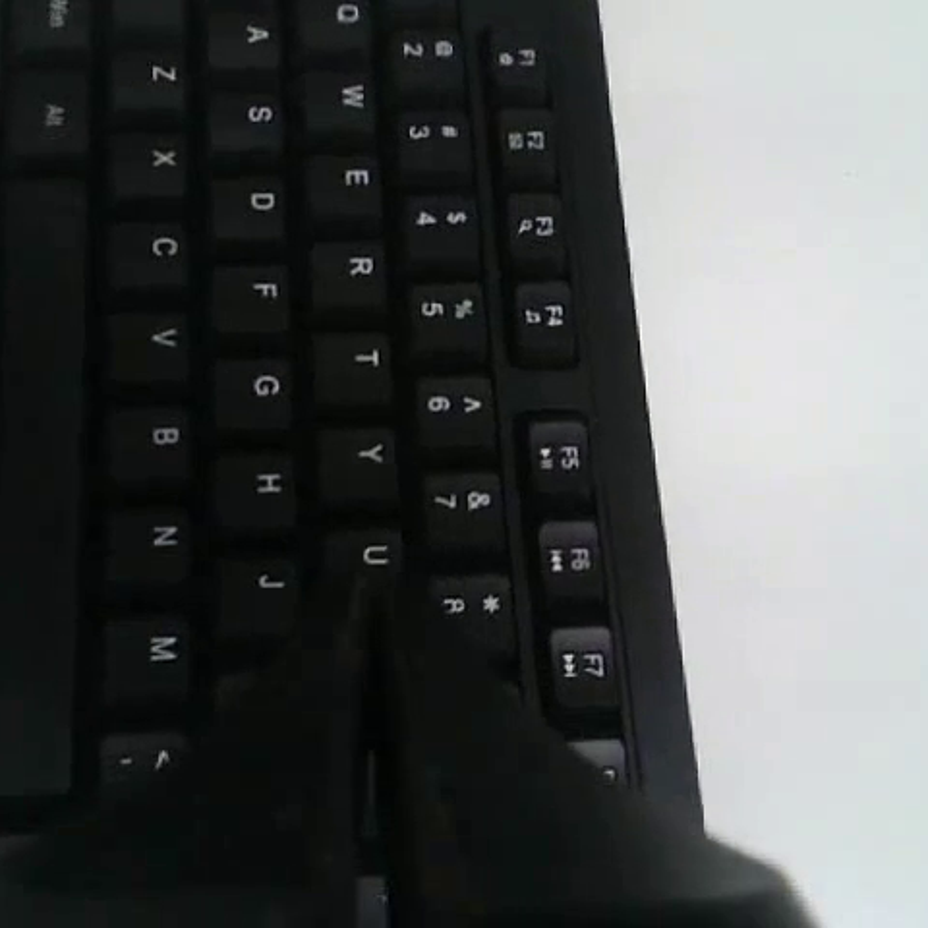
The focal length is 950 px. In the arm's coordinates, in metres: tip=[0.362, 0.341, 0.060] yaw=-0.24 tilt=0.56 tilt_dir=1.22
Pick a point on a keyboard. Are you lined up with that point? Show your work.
Keyboard: at (267, 304)
Going straight down, the gripper lands at: (347, 672)
Error right in the picture: about -0.015 m
Error up in the picture: about 0.067 m
Picture right, in the arm's axes = (cos(yaw), sin(yaw)) = (cos(-0.24), sin(-0.24)) = (0.971, -0.238)
Picture up, in the arm's axes = (-sin(yaw), cos(yaw)) = (0.238, 0.971)
Move = error right * picture right + error up * picture up = -0.015 * (0.971, -0.238) + 0.067 * (0.238, 0.971) = (0.001, 0.069) m
New position = tip + move = (0.362, 0.341) + (0.001, 0.069) = (0.363, 0.410) m
Length of the move = sqrt(0.001^2 + 0.069^2) = 0.069 m
Lined up (within 0.02 m)? 0.069 >= 0.02, so no
